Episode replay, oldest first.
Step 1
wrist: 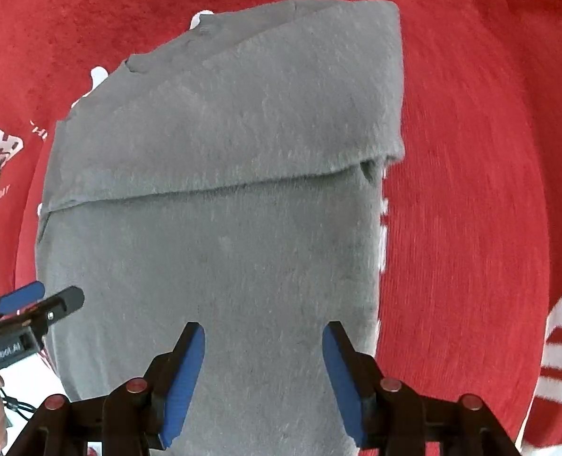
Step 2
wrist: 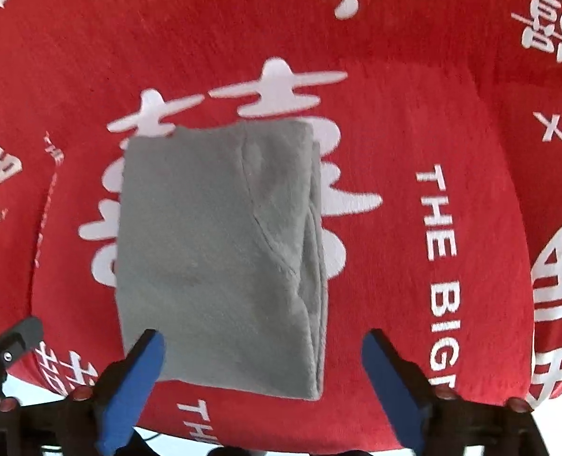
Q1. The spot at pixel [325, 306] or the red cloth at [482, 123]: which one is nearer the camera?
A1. the spot at pixel [325, 306]

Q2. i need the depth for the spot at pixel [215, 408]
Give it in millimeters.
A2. 275 mm

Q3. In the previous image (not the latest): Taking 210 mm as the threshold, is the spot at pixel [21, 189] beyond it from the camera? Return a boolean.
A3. true

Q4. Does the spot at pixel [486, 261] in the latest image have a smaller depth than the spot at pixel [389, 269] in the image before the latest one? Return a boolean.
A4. false

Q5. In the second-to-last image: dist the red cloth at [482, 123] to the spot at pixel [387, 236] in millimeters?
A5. 112 mm

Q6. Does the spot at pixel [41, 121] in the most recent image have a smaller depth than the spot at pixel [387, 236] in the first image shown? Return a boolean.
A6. false

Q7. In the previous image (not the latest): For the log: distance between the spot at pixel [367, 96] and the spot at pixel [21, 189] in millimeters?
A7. 718 mm

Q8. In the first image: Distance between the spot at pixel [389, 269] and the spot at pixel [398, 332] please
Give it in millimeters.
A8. 37 mm

